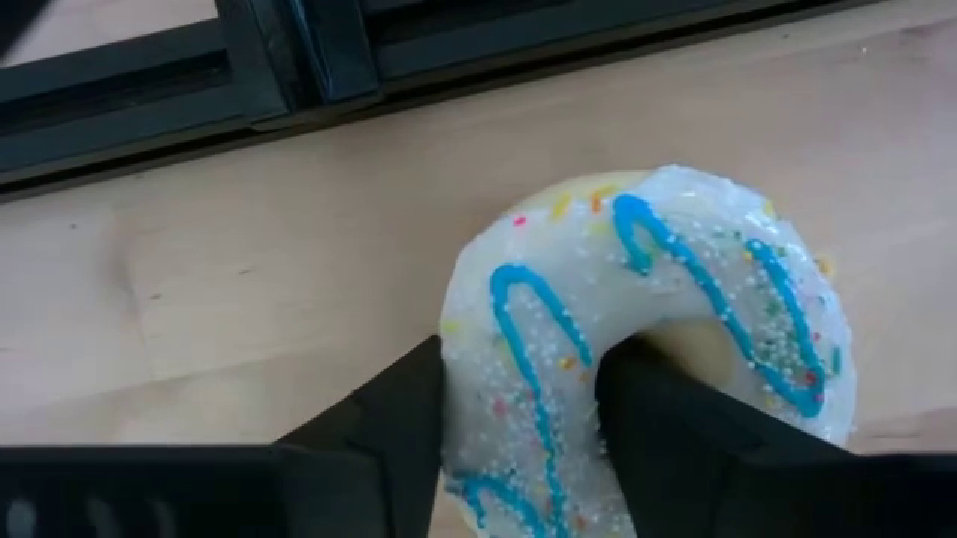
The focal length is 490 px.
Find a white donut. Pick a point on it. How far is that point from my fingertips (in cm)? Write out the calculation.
Where the fingertips would meet: pixel (527, 359), depth ~ 11.0 cm
White donut: pixel (660, 254), depth ~ 8.0 cm
Forward = object depth - fingertip depth = 8.0 - 11.0 = -3.0 cm
Right of the fingertips ~ 1.9 cm
Down from the fingertips ~ -2.2 cm
Total distance = sqrt(forward**2 + right**2 + down**2) = sqrt((-3.0)**2 + 1.9**2 + (-2.2)**2) = 4.2 cm
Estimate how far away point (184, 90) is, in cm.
9.9
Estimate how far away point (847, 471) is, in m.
0.041
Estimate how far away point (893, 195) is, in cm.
10.8
